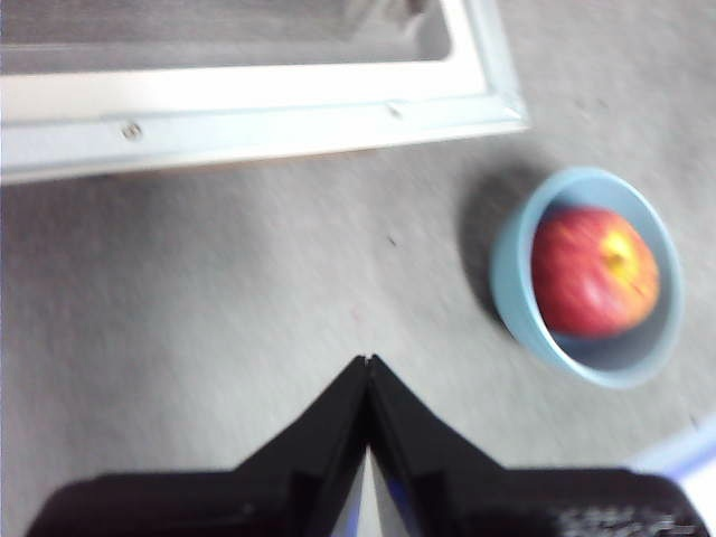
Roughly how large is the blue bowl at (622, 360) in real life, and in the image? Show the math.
True size ≈ 11.7 cm
Edges: (503, 229), (681, 318)
Size in the image = √((681 - 503)² + (318 - 229)²) = 199 px
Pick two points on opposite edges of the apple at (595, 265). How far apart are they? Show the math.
True size ≈ 7.3 cm
Edges: (595, 207), (595, 337)
Size in the image = 337 - 207 = 130 px
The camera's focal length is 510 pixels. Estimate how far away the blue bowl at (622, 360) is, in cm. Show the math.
Distance = focal length · true size / size in the image = 510 · 11.7 / 199 = 30.0 cm
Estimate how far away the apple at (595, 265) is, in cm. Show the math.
Distance = focal length · true size / size in the image = 510 · 7.3 / 130 = 28.6 cm
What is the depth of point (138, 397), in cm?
22.8
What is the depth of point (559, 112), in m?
0.368
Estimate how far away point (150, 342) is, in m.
0.233
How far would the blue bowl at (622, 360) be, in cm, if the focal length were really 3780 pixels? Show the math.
Distance = focal length · true size / size in the image = 3780 · 11.7 / 199 = 222.2 cm
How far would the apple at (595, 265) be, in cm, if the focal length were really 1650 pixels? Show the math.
Distance = focal length · true size / size in the image = 1650 · 7.3 / 130 = 92.7 cm
